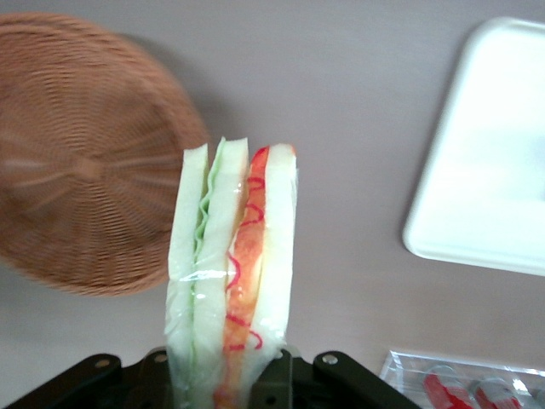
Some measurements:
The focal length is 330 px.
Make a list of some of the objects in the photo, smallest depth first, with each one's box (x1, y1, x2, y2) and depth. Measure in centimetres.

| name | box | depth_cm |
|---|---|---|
| brown wicker basket | [0, 13, 208, 296] | 35.8 |
| white plastic tray | [404, 18, 545, 275] | 39.1 |
| red bottle | [423, 366, 474, 409] | 47.0 |

